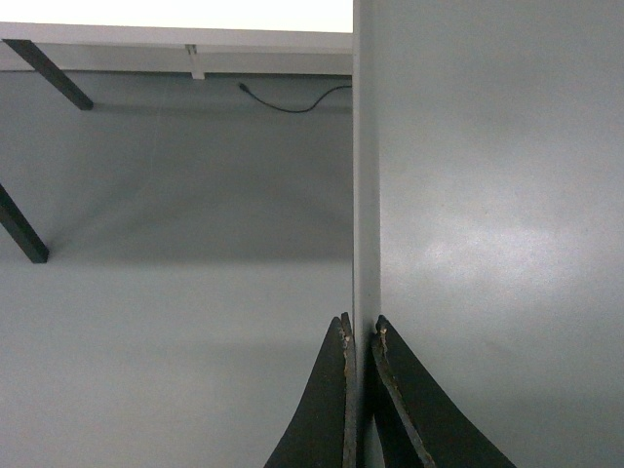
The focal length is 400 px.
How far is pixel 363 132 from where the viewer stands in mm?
106

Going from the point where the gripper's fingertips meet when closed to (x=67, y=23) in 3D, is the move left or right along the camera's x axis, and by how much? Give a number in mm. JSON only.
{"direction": "left", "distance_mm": 256}

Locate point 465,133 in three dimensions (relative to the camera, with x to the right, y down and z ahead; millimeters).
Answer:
(46, -35, 125)

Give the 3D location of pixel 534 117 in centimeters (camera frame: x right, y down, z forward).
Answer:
(6.9, -4.0, 12.7)

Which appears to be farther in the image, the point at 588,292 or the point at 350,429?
the point at 588,292

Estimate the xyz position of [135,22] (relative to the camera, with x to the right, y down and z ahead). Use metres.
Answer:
(-0.184, -0.216, 0.387)

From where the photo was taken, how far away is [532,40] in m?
0.14

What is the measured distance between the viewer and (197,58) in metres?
1.21

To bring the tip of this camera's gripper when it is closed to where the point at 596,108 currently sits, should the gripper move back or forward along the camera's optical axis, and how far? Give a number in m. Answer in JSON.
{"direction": "forward", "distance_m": 0.029}

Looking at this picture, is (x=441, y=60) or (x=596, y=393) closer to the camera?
(x=596, y=393)

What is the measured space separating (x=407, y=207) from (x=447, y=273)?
2.3 cm

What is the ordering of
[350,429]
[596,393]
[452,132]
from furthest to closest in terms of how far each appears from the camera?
[452,132], [596,393], [350,429]

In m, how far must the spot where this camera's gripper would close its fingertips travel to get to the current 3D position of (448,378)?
0.03

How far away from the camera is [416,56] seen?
133mm

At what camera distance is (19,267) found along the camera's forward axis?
0.97 meters

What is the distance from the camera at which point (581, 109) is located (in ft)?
0.42

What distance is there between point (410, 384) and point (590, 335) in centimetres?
6.6

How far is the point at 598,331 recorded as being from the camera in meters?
0.11

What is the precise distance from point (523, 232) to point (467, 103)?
46 millimetres

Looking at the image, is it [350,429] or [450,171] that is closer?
[350,429]

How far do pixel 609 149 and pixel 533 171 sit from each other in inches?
1.16

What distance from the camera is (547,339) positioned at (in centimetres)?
10.5

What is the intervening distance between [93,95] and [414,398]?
4.804 feet

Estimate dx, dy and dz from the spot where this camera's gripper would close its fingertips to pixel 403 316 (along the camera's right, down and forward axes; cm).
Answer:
(1.4, -0.2, 0.8)

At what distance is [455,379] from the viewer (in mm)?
104

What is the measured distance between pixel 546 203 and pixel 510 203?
0.035 feet

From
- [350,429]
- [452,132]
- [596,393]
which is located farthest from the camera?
[452,132]
